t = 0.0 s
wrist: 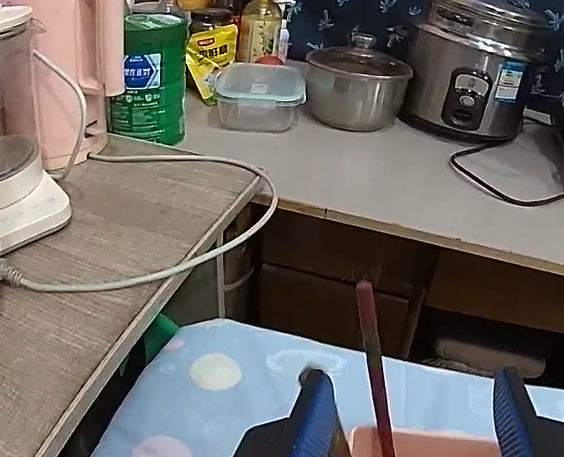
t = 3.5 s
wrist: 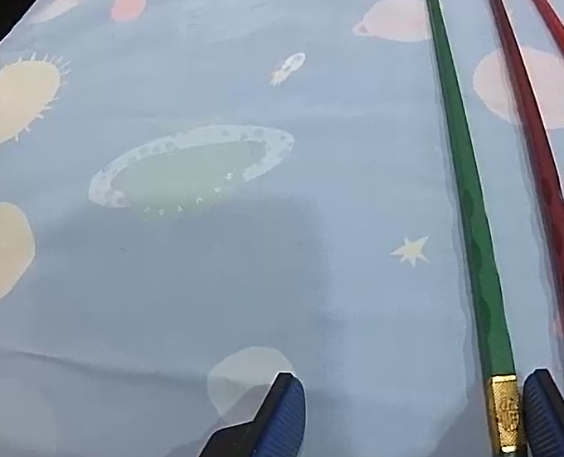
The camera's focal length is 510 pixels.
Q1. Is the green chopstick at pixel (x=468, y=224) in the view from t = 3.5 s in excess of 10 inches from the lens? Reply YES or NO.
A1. NO

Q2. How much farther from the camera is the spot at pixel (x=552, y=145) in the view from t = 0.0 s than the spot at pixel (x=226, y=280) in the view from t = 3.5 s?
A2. 30.6 inches

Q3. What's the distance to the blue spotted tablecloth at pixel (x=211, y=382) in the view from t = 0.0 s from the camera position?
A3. 17.4 inches

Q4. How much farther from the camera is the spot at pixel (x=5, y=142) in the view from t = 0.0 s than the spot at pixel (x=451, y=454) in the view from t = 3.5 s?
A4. 16.1 inches

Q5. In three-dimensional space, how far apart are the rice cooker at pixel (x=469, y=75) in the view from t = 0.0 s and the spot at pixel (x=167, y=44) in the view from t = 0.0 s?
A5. 19.0 inches

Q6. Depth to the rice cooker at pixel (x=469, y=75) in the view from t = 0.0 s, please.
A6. 30.9 inches

